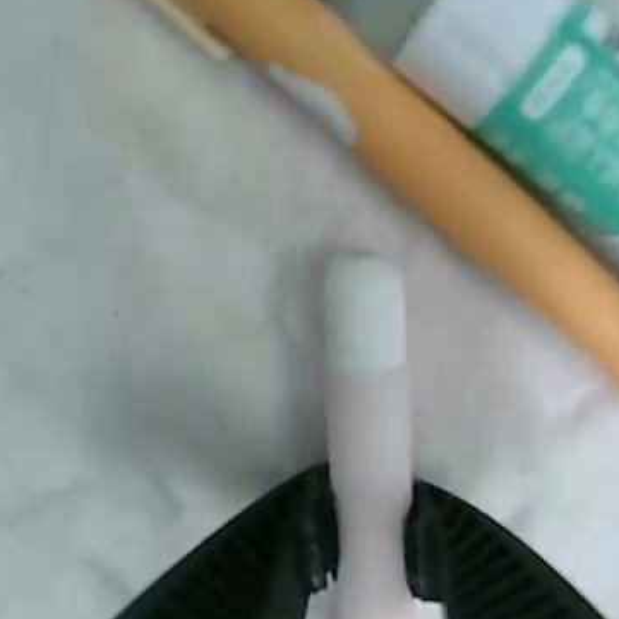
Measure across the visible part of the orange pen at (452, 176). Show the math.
True span ≈ 1.1 cm
Endpoints: (420, 214), (477, 148)
Span in pixels = √((477 - 420)² + (214 - 148)²) = 87 px
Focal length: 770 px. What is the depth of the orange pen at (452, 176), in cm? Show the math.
Distance from the camera = focal length × true span / span in pixels = 770 × 1.1 / 87 = 9.7 cm
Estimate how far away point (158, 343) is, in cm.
11.5
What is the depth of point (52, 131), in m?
0.105
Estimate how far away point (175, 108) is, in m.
0.105
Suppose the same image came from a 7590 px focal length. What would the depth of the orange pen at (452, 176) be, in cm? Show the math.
Distance from the camera = focal length × true span / span in pixels = 7590 × 1.1 / 87 = 96.0 cm
